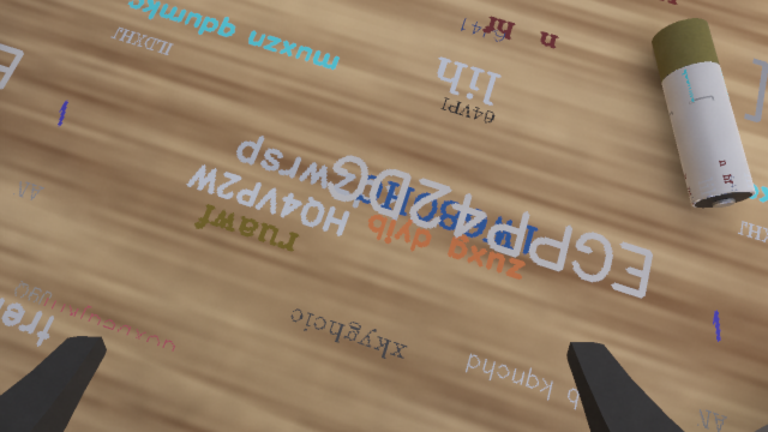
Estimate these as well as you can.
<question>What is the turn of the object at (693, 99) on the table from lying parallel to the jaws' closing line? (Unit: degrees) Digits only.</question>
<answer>85</answer>
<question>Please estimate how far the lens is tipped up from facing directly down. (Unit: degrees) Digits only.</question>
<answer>16</answer>
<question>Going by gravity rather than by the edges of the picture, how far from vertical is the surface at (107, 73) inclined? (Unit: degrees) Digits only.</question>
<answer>90</answer>
